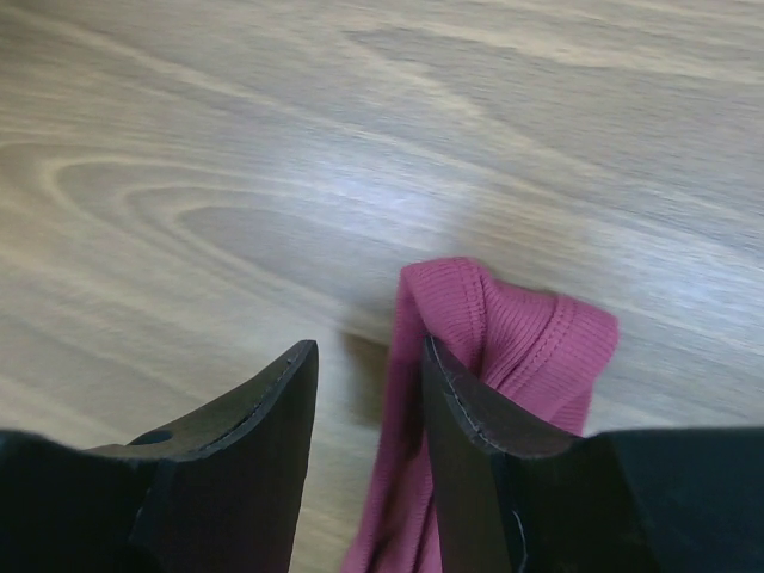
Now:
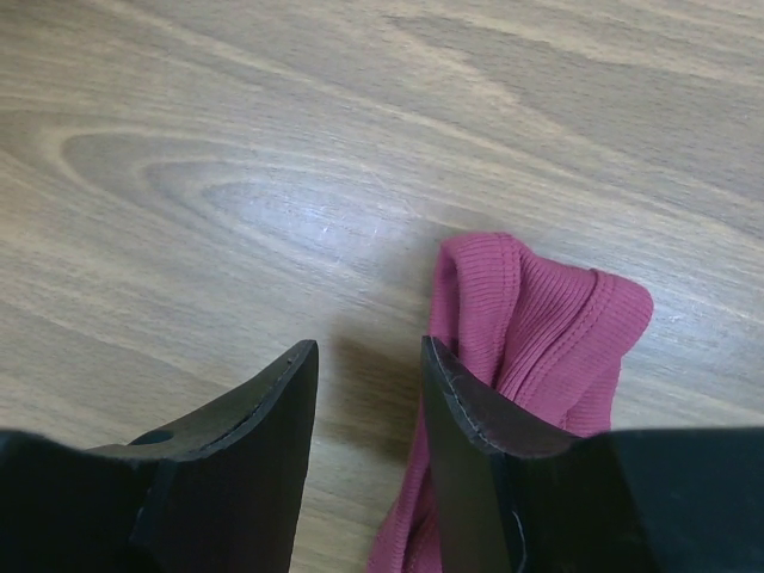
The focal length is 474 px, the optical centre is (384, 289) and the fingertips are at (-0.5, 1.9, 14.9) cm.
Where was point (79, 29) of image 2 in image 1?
[64, 64]
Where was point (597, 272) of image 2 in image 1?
[558, 301]
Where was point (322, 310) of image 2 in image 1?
[295, 331]
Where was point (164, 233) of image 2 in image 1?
[147, 257]
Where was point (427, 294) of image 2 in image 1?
[390, 319]
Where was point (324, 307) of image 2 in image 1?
[296, 328]
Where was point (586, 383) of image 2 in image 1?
[548, 413]
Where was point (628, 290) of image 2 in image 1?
[589, 322]
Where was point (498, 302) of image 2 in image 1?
[463, 328]
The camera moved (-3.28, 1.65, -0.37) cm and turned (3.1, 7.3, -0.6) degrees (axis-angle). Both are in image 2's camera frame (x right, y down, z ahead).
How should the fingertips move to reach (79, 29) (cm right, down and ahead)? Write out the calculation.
Same point in image 1: (64, 64)
Lens distortion: small
Corrected for the turn = (64, 64) rotated by (-3.1, -7.3, 0.6) degrees = (-20, 70)
Shift in x = -20 - 79 = -99 px
Pixels from centre = -20 - 384 = -404 px
Depth = (focal length · move right - pixels from centre · move ahead) / shift = (474 · (-3.28) - (-404) · (-0.37)) / (-99) = (-1554.72 - 149.48) / (-99) = -1704.2 / (-99) = 17.2 cm
Right of the camera ≈ -11.2 cm
Down from the camera ≈ -9.6 cm
Offset = (right, down, depth) - fingertips = (-11.2, -9.6, 17.2) - (-0.5, 1.9, 14.9) = (-10.7, -11.5, 2.3) cm
Between the fingers? no
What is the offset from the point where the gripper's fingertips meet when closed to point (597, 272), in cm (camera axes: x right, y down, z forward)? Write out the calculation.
Same point in image 1: (558, 301)
Lens distortion: small
Corrected for the turn = (558, 301) rotated by (-3.1, -7.3, 0.6) degrees = (492, 327)
Shift in x = 492 - 597 = -105 px
Pixels from centre = 492 - 384 = 108 px
Depth = (focal length · move right - pixels from centre · move ahead) / shift = (474 · (-3.28) - 108 · (-0.37)) / (-105) = (-1554.72 - (-39.96)) / (-105) = -1514.76 / (-105) = 14.4 cm
Right of the camera = (x - centre x) · depth / focal length = (597 - 384) · 14.4 / 474 = 6.5 cm
Down from the camera = (y - centre y) · depth / focal length = (272 - 289) · 14.4 / 474 = -0.5 cm
Offset = (right, down, depth) - fingertips = (6.5, -0.5, 14.4) - (-0.5, 1.9, 14.9) = (7.0, -2.4, -0.5) cm
Between the fingers? no
